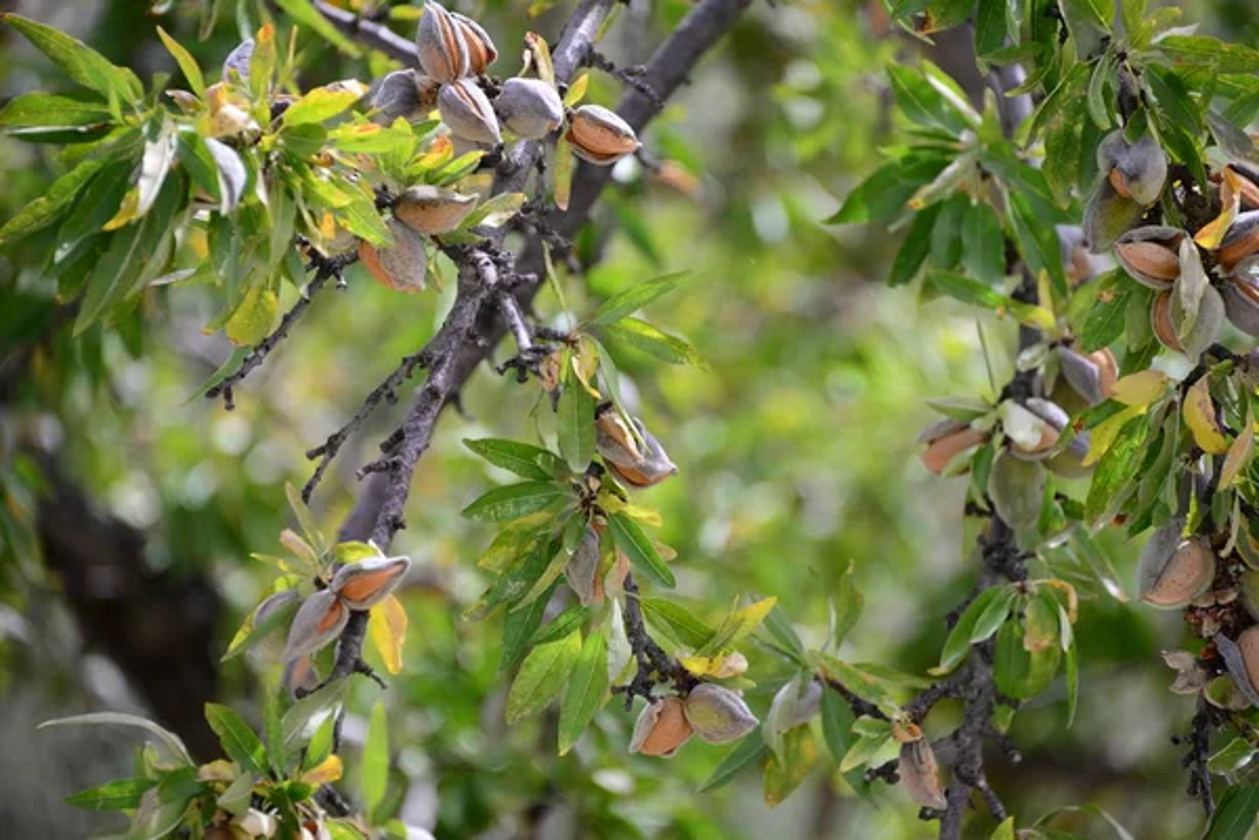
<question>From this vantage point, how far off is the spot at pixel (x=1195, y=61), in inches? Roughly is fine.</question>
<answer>about 40 in</answer>
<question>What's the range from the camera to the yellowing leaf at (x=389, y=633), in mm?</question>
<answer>about 1018 mm</answer>
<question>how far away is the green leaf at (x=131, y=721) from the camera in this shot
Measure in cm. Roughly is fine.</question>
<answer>about 98 cm</answer>
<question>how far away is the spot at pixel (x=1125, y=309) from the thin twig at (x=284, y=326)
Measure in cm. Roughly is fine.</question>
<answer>about 38 cm</answer>
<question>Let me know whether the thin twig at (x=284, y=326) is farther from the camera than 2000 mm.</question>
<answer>nope</answer>
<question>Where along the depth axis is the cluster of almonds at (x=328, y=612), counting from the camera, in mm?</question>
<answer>about 952 mm</answer>
